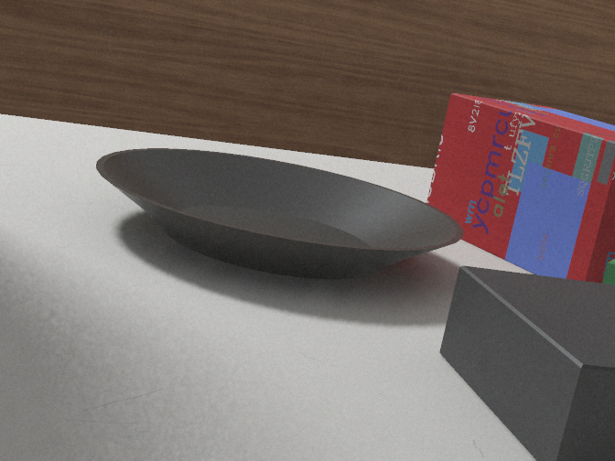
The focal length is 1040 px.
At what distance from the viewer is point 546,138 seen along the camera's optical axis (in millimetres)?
488

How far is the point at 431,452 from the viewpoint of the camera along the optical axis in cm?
27.3

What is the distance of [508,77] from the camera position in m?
1.143

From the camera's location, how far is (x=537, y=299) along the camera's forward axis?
0.319 m

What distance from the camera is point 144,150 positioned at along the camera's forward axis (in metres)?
0.484

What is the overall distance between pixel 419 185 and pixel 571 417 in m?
0.416

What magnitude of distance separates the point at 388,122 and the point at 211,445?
0.875 meters

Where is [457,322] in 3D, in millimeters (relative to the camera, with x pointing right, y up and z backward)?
(49, -30, -340)

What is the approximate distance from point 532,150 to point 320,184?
0.104m

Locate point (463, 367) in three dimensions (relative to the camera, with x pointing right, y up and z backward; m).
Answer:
(0.050, -0.044, -0.331)

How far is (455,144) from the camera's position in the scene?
0.543 m

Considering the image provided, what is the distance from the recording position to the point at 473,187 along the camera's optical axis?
1.737ft

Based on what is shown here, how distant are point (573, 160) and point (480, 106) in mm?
70

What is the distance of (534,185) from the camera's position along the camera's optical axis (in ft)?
1.621

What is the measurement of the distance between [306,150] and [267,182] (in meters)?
0.569

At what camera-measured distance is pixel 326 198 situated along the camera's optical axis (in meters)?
0.508

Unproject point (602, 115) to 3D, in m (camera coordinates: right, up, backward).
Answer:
(0.345, 0.134, -1.206)
